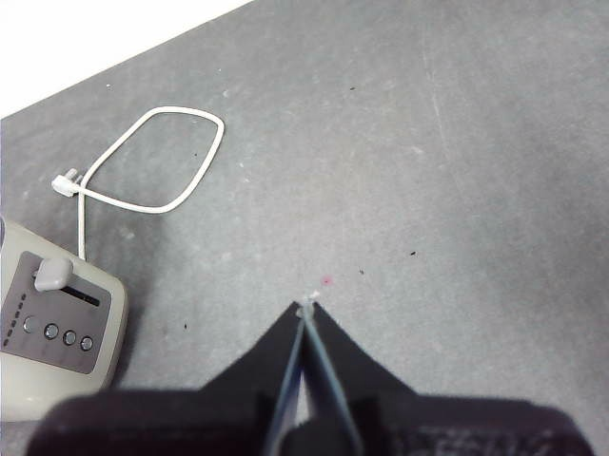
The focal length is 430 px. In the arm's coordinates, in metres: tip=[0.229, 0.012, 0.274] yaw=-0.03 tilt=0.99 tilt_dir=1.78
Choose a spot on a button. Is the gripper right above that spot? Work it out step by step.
Button: at (88, 342)
Spot straight below the gripper: (418, 429)
Error right in the picture ≈ -0.283 m
Error up in the picture ≈ 0.076 m
Picture right, in the arm's axes = (cos(yaw), sin(yaw)) = (cos(-0.03), sin(-0.03)) = (1.000, -0.030)
Picture up, in the arm's axes = (-sin(yaw), cos(yaw)) = (0.030, 1.000)
Move = error right × picture right + error up × picture up = -0.283 × (1.000, -0.030) + 0.076 × (0.030, 1.000) = (-0.281, 0.084) m
Goal = tip + move = (0.229, 0.012) + (-0.281, 0.084) = (-0.052, 0.096) m
Distance to move = √((-0.281)² + 0.084²) = 0.293 m
Lined up (within 0.02 m)? 0.293 ≥ 0.02, so no
